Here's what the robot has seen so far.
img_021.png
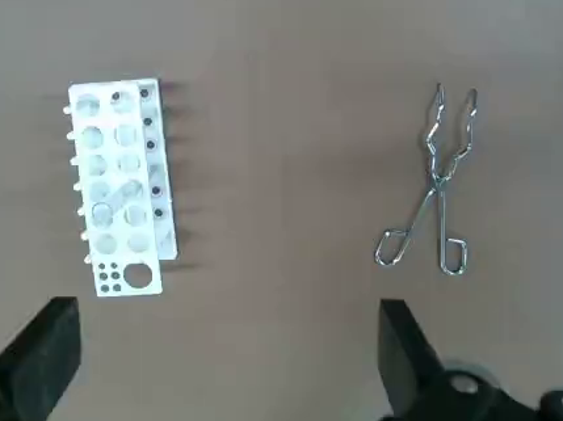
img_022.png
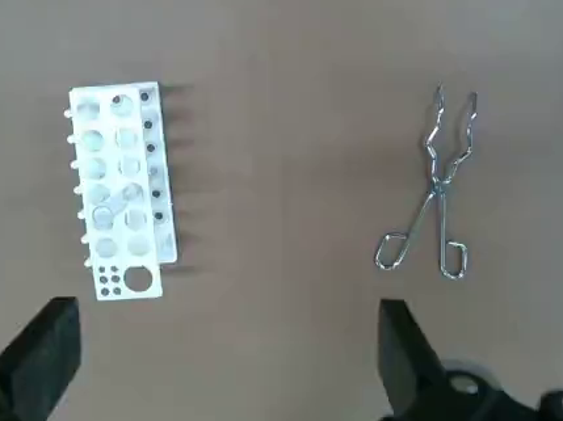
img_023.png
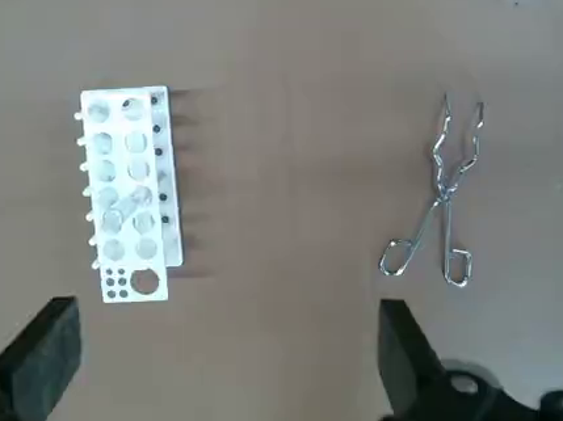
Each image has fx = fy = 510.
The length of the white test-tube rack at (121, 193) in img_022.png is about 22.3 cm.
